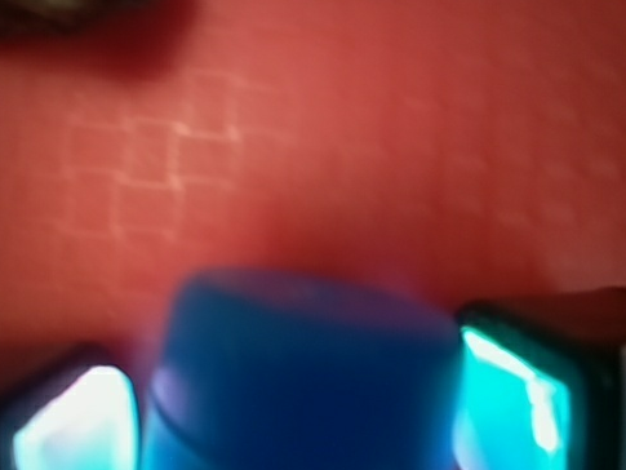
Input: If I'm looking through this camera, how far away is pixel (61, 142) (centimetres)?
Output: Maybe 6.1 centimetres.
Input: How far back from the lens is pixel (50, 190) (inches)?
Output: 2.4 inches or so.
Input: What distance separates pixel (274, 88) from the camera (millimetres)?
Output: Its depth is about 65 millimetres.
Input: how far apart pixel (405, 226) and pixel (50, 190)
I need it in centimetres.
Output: Roughly 5.5 centimetres.
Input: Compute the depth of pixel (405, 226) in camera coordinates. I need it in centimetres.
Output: Its depth is about 6.8 centimetres.
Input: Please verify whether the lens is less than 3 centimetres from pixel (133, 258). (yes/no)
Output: No
